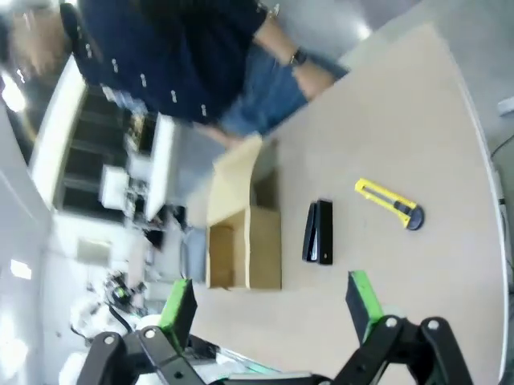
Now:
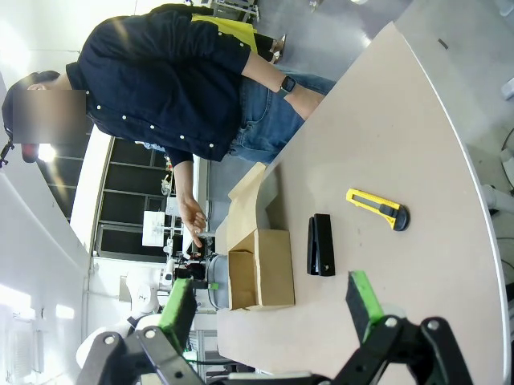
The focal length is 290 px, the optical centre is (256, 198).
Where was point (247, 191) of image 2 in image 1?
[237, 164]
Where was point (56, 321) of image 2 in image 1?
[13, 280]
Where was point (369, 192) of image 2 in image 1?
[383, 186]
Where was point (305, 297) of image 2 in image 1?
[297, 283]
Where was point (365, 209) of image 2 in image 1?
[376, 203]
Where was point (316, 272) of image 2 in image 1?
[313, 259]
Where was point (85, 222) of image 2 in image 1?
[48, 178]
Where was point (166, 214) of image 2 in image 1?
[130, 177]
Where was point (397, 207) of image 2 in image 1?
[413, 206]
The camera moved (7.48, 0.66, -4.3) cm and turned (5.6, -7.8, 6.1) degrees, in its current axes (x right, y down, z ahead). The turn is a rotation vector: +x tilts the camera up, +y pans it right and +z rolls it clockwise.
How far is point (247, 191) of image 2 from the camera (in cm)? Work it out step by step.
In image 1: (237, 164)
Lens distortion: small
With the camera's turn undone = (237, 164) rotated by (-5.6, 7.8, -6.1) degrees = (275, 193)
Disparity in x = 275 - 247 = 28 px
Pixels from centre = 275 - 256 = 19 px
Depth = (focal length * move right - pixels from centre * move ahead) / disparity = (290 * 7.48 - 19 * (-4.3)) / 28 = (2169.2 - (-81.7)) / 28 = 2250.9 / 28 = 80.4 cm
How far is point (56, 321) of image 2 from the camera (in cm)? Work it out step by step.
In image 1: (13, 280)
Lens distortion: too large to triangulate
Depth ≈ 322.5 cm
